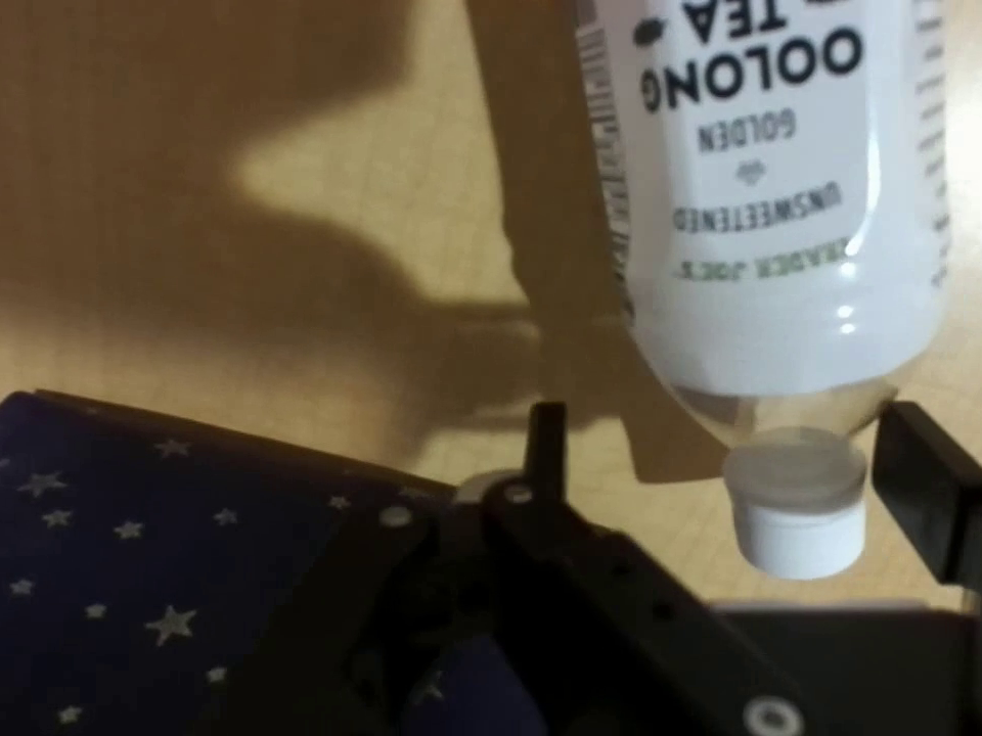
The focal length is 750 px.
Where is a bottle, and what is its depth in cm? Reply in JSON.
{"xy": [766, 110], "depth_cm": 12.3}
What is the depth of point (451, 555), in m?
0.113
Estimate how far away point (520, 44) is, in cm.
17.8
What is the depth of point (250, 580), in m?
0.168
